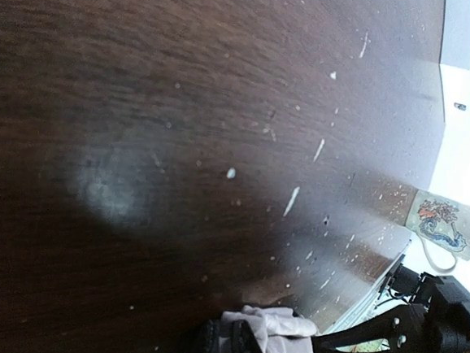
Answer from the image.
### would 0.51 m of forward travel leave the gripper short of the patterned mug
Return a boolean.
false

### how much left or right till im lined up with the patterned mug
That's 0.350 m right.

